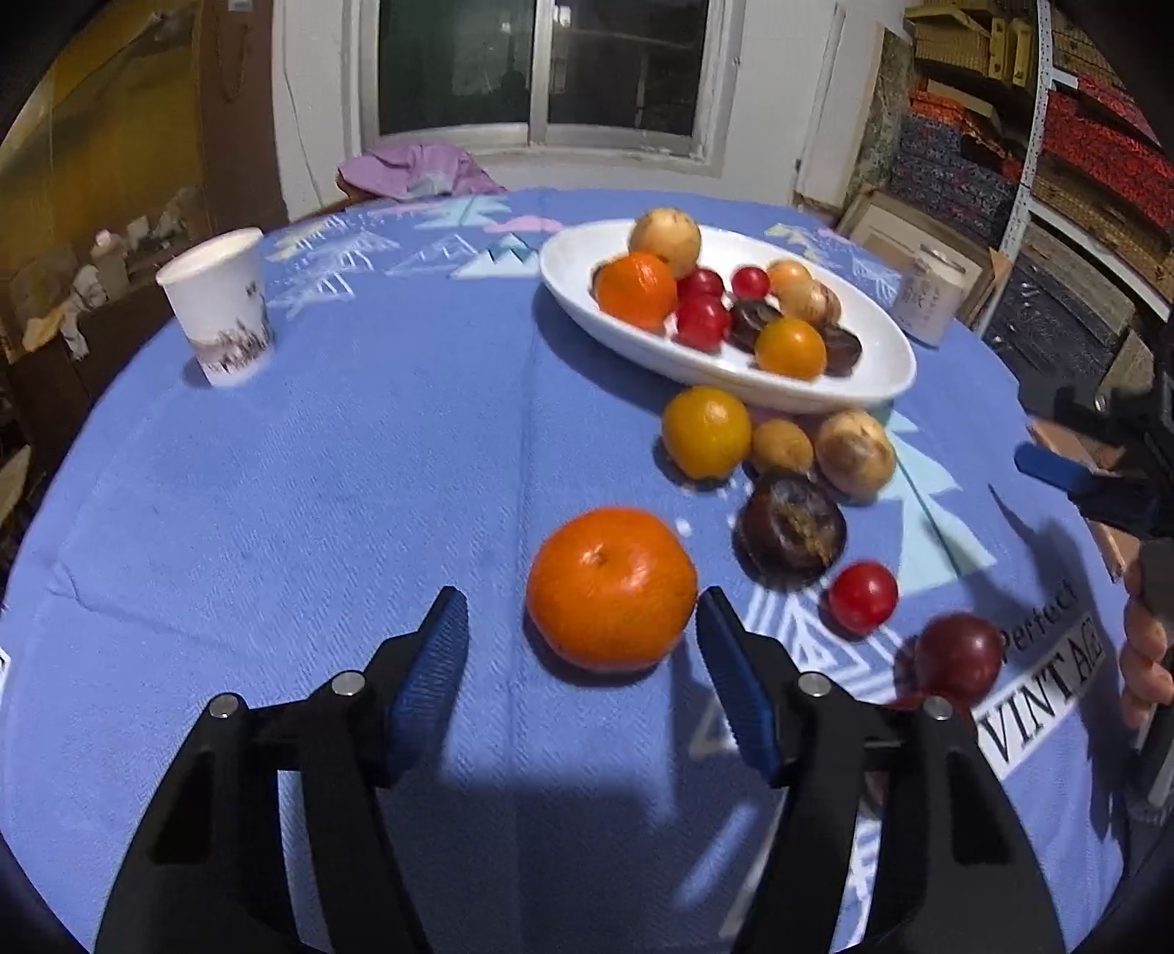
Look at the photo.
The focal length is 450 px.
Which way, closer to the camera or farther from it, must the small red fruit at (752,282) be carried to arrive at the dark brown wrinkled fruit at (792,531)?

Closer.

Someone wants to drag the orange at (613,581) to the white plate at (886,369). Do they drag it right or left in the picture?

Right.

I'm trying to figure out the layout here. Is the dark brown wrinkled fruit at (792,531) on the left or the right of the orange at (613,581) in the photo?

Right.

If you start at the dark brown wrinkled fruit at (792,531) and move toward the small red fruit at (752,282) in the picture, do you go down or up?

Up.

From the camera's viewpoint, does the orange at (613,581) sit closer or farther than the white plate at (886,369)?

Closer.

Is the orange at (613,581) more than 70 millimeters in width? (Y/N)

N.

